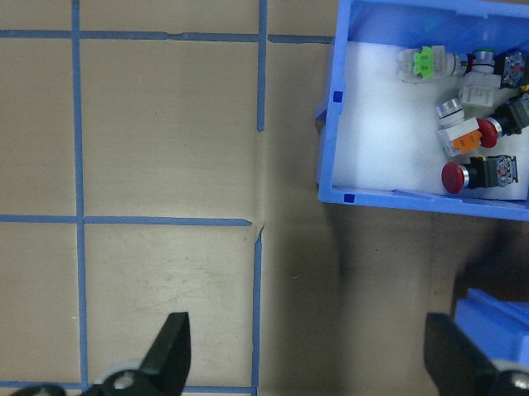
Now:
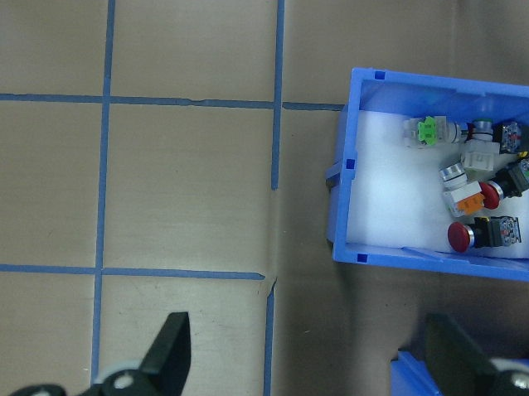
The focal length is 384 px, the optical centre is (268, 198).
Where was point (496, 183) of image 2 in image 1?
[495, 119]
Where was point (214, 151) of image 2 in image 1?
[195, 90]
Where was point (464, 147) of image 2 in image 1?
[463, 81]
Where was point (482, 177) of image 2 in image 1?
[481, 113]
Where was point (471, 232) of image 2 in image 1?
[466, 172]
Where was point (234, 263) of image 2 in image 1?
[220, 209]
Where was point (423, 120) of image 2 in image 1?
[419, 51]
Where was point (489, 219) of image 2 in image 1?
[486, 158]
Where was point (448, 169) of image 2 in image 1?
[445, 105]
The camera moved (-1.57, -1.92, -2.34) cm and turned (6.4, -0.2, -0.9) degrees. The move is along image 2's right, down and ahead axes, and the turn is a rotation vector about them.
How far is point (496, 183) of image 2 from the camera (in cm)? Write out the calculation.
Match in image 1: (495, 119)
Lens distortion: small
With the camera's turn undone = (495, 119) rotated by (-6.4, 0.2, 0.9) degrees = (494, 166)
Shift in y = 166 - 183 = -17 px
Pixels from centre = 166 - 198 = -32 px
Depth = (focal length · move down - pixels from centre · move ahead) / shift = (384 · (-1.92) - (-32) · (-2.34)) / (-17) = (-737.28 - 74.88) / (-17) = -812.16 / (-17) = 47.8 cm
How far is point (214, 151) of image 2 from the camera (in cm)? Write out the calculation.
Match in image 1: (195, 90)
Lens distortion: small
With the camera's turn undone = (195, 90) rotated by (-6.4, 0.2, 0.9) degrees = (200, 134)
Shift in y = 134 - 151 = -17 px
Pixels from centre = 134 - 198 = -64 px
Depth = (focal length · move down - pixels from centre · move ahead) / shift = (384 · (-1.92) - (-64) · (-2.34)) / (-17) = (-737.28 - 149.76) / (-17) = -887.04 / (-17) = 52.2 cm
